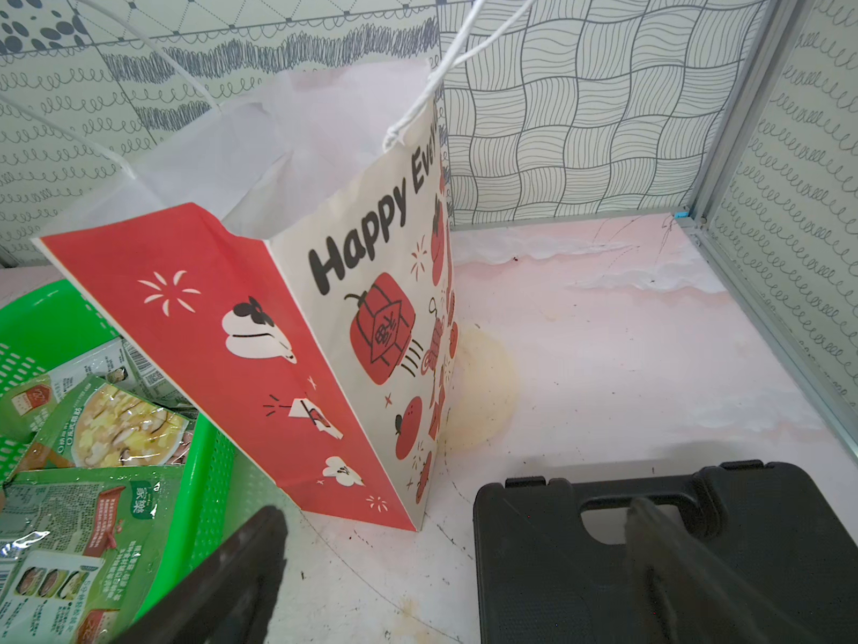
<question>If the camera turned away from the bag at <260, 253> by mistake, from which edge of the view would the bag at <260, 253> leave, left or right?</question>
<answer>Left</answer>
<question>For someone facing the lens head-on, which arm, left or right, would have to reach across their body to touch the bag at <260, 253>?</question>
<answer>Left</answer>
